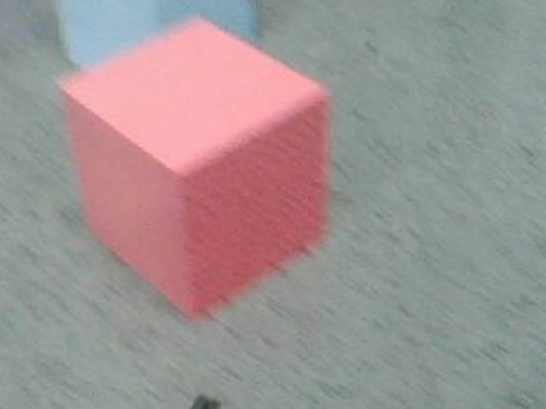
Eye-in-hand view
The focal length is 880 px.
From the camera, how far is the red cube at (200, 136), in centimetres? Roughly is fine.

Roughly 26 cm.

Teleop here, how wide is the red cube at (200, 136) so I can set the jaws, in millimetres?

Roughly 91 mm.

